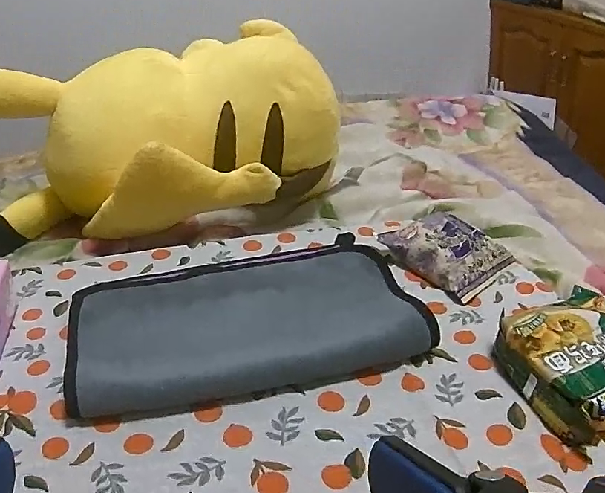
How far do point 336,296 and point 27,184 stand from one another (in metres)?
0.585

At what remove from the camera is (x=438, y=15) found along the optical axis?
70.35 inches

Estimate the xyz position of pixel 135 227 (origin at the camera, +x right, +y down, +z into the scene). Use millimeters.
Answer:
(-187, -23, 605)

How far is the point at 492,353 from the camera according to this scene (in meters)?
0.447

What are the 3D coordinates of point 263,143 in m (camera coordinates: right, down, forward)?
(-0.044, -0.124, 0.660)

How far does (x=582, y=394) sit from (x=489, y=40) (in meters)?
1.829

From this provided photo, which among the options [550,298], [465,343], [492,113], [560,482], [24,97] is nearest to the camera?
[560,482]

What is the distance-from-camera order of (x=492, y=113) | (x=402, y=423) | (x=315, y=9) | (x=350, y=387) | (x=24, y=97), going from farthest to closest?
(x=315, y=9) → (x=492, y=113) → (x=24, y=97) → (x=350, y=387) → (x=402, y=423)

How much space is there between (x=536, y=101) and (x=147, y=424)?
66.54 inches

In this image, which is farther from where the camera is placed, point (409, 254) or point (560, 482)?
point (409, 254)

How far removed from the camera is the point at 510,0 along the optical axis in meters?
1.723

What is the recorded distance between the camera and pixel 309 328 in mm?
446

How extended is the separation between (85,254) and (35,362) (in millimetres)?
220

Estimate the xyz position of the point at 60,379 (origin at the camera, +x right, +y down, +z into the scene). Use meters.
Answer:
(-0.189, 0.103, 0.397)

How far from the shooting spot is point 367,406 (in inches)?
15.46

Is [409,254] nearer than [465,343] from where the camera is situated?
No

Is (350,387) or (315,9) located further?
(315,9)

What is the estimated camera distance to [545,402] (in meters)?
0.378

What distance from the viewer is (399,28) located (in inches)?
69.71

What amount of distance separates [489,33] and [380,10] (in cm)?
46.1

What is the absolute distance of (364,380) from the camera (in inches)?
16.48

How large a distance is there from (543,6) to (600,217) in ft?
3.825

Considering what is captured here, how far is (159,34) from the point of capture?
1547 millimetres
